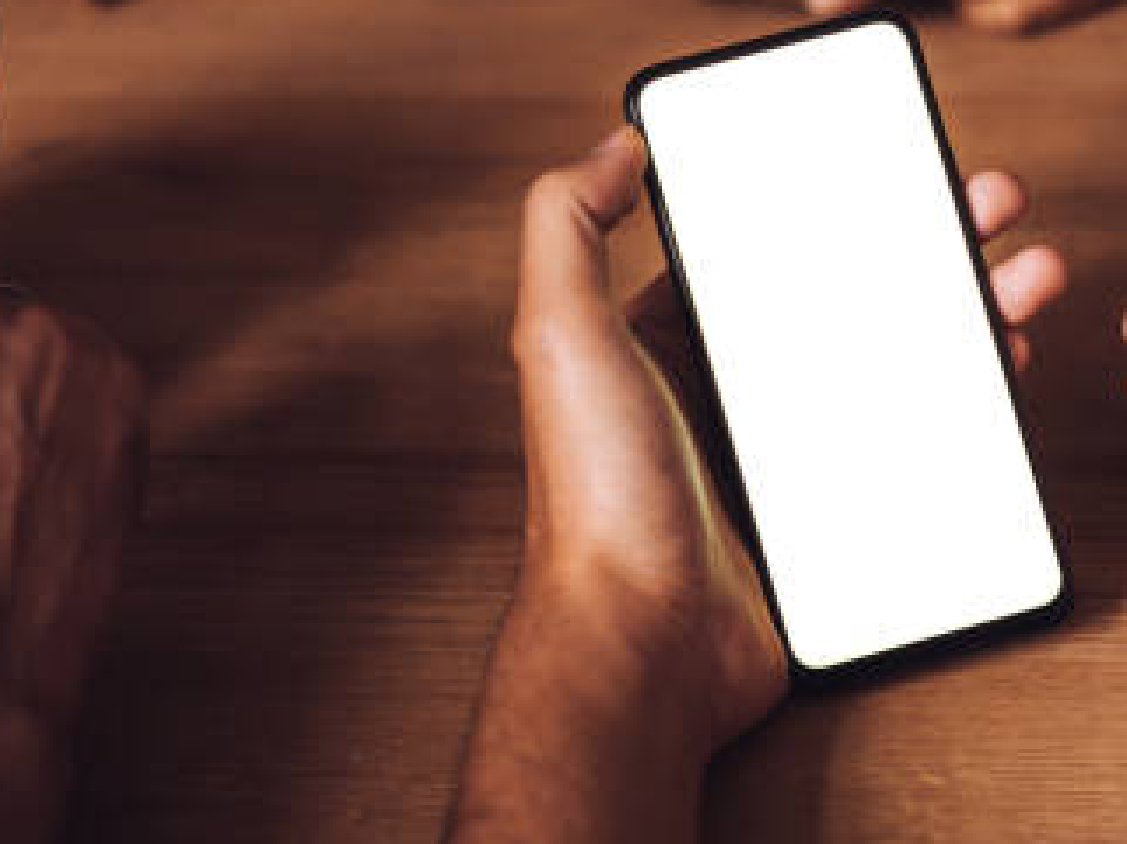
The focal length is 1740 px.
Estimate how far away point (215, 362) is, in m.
0.455
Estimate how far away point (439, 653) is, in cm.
40.6
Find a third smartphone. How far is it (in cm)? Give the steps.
Pixel: (852, 344)
Opposite edges: (761, 43), (936, 646)
Size in the image = √((936 − 761)² + (646 − 43)²) = 628 px
True size ≈ 14.7 cm
Depth = focal length × true size ÷ size in the image = 1740 × 14.7 ÷ 628 = 40.7 cm
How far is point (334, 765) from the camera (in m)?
0.390
